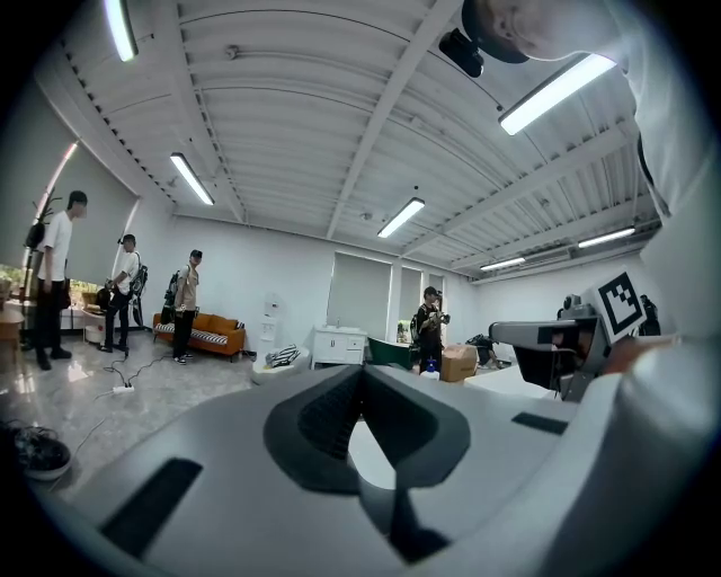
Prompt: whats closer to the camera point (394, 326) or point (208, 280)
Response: point (208, 280)

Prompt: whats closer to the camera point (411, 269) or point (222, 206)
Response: point (222, 206)

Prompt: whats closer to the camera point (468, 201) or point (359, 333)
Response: point (468, 201)

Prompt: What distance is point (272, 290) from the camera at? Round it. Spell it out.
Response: three hundred twenty-three centimetres

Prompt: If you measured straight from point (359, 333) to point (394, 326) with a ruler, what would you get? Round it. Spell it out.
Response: one hundred eighteen centimetres

